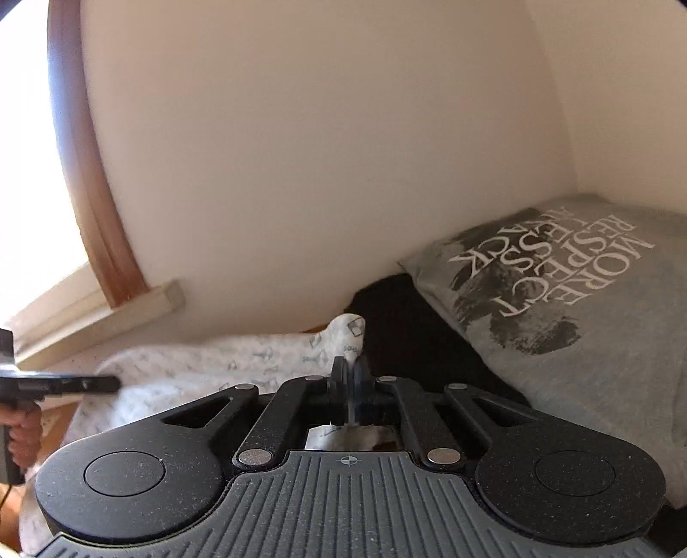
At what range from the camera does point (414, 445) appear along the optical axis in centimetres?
6.7

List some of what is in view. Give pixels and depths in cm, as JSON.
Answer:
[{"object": "black garment", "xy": [408, 326], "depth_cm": 27.5}]

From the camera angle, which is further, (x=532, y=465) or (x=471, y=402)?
(x=471, y=402)

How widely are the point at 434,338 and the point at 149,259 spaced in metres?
0.35

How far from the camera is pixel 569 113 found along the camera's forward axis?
1.034ft

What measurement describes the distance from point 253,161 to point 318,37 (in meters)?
0.17

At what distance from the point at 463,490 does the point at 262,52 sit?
0.42 m

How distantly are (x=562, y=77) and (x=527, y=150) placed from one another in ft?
0.47

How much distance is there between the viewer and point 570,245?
0.819ft

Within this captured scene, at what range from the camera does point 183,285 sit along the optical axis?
379 millimetres

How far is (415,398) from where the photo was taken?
0.09 metres

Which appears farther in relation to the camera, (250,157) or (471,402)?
(250,157)

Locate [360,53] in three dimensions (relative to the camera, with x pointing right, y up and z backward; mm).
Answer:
(17, 284, -293)

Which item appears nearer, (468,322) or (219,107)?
(468,322)

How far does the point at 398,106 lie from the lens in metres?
0.32

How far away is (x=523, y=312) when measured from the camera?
210 millimetres

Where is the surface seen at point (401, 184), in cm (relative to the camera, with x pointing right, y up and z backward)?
(6.5, 13.3, -35.4)

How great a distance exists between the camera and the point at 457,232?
374 millimetres
